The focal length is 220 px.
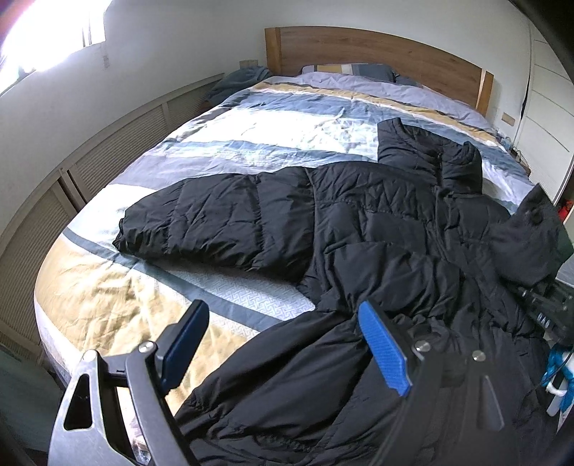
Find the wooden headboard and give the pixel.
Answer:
(377, 50)

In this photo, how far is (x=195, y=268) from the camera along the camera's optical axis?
299mm

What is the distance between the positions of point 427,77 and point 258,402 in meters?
1.944

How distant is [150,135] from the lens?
3.620ft

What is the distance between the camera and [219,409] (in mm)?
159

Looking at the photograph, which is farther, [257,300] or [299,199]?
[299,199]

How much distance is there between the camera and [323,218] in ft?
1.002

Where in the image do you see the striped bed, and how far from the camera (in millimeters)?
(251,136), 592 millimeters

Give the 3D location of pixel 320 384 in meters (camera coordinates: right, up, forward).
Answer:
(0.031, -0.124, 0.159)

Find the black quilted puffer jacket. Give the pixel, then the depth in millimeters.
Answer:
(377, 233), 281 millimeters

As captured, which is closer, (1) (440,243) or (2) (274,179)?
(1) (440,243)

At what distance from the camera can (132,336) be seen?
0.236m

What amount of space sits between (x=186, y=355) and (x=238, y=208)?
0.858ft

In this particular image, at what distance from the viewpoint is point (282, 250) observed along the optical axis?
27.2 centimetres

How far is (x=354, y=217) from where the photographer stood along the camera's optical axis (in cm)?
29.8

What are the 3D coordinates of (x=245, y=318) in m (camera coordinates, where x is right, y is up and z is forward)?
(-0.046, -0.093, 0.251)

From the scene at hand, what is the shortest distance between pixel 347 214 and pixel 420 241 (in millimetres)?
120

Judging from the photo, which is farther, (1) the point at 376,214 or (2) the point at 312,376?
(1) the point at 376,214

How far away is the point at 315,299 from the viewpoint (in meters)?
0.255

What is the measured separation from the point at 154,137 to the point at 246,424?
1.530 m
